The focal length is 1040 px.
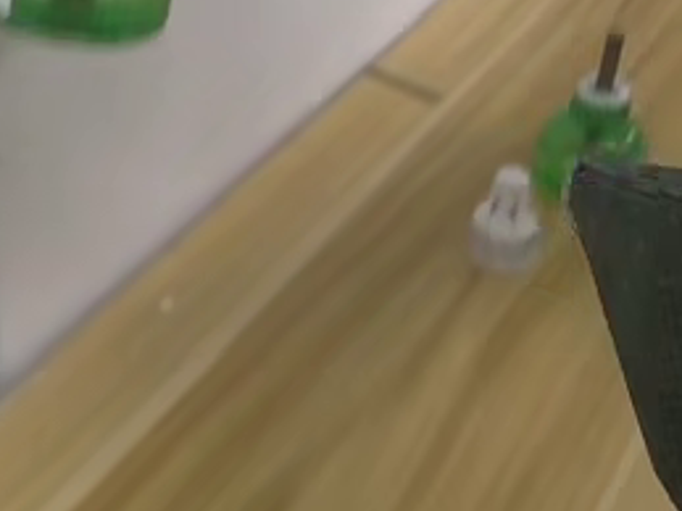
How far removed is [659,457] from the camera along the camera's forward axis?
0.098m

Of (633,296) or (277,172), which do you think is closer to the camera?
(633,296)

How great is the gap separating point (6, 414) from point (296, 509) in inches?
4.30

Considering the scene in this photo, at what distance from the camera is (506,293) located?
440mm

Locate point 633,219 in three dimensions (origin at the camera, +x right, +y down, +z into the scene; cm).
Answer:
(2.6, -0.4, 10.1)

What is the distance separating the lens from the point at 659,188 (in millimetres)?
96

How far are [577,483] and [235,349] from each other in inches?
5.06

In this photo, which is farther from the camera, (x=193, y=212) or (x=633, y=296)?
(x=193, y=212)

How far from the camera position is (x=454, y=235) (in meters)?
0.465

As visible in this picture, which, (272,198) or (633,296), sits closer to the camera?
(633,296)

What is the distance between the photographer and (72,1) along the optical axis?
7.91 inches

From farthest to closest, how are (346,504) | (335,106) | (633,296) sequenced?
1. (335,106)
2. (346,504)
3. (633,296)

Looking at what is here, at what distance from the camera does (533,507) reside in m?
0.368

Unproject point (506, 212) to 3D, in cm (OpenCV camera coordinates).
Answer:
(6.5, -1.9, 43.6)

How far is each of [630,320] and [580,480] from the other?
0.940 ft

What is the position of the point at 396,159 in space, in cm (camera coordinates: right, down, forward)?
(2.5, -4.6, 50.3)

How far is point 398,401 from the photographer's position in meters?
0.395

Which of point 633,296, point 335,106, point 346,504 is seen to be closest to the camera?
point 633,296

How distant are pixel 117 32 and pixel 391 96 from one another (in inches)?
13.36

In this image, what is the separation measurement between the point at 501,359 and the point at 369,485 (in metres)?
0.079

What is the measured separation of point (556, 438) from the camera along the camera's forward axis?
0.389m

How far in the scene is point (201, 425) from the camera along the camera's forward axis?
37.8 centimetres

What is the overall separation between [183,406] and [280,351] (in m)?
0.045
